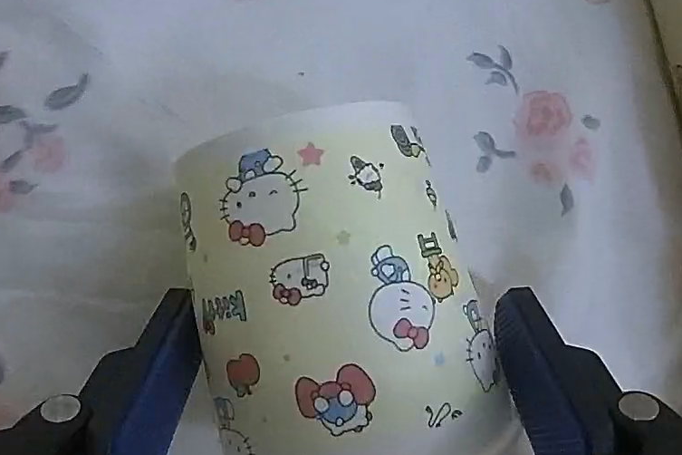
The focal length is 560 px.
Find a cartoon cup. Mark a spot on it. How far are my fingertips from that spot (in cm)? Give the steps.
Where the fingertips would meet: pixel (354, 309), depth ≈ 12.9 cm
Cartoon cup: pixel (360, 393), depth ≈ 8.4 cm
Forward = object depth - fingertip depth = 8.4 - 12.9 = -4.5 cm
Right of the fingertips ≈ 0.1 cm
Down from the fingertips ≈ 0.2 cm
Distance = √(forward² + right² + down²) = √((-4.5)² + 0.1² + 0.2²) = 4.5 cm
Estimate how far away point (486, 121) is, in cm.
16.7
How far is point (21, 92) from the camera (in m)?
0.127
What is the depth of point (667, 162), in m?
0.178
